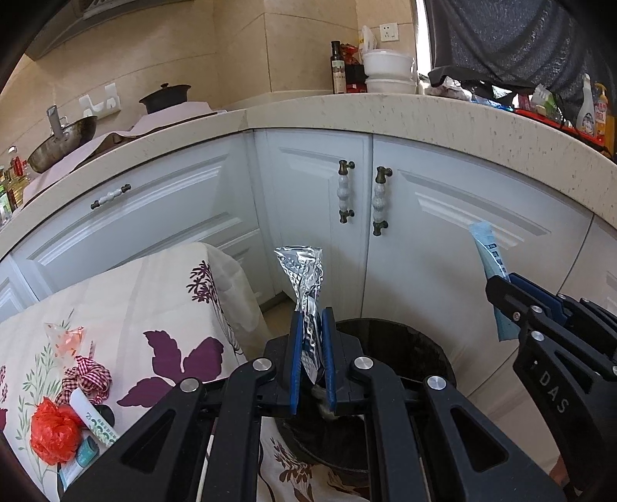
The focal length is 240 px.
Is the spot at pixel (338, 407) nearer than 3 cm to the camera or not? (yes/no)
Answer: no
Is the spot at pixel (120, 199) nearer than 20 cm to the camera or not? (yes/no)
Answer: no
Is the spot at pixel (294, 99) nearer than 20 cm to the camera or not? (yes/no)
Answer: no
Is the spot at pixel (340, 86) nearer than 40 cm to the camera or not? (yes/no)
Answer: no
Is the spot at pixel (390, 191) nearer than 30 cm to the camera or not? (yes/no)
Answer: no
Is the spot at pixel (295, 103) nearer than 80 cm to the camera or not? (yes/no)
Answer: yes
